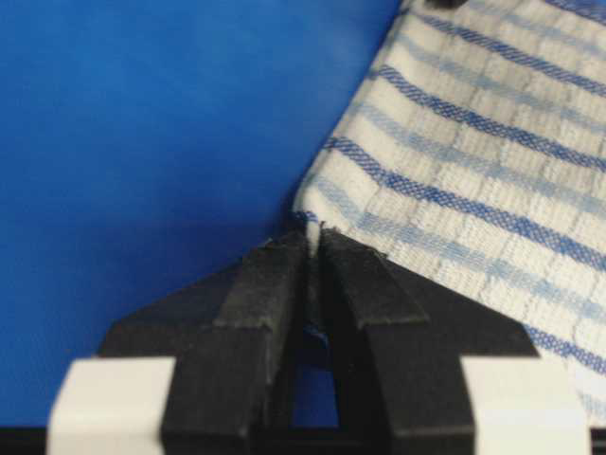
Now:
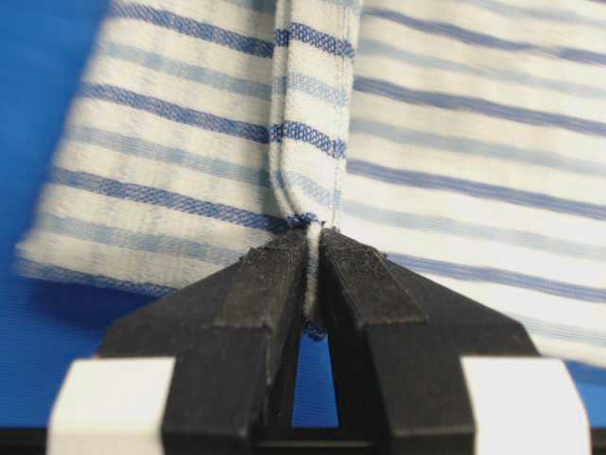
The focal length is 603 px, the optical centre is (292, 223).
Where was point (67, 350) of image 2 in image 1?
out of view
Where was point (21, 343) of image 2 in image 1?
out of view
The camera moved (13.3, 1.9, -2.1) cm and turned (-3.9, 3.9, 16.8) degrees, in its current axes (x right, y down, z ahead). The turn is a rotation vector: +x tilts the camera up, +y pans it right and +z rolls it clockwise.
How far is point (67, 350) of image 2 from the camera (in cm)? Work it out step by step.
In image 1: out of view, so can't triangulate
Depth by eye ≈ 17.1 cm
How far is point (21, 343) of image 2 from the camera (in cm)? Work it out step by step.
In image 1: out of view, so can't triangulate
Depth by eye ≈ 17.1 cm
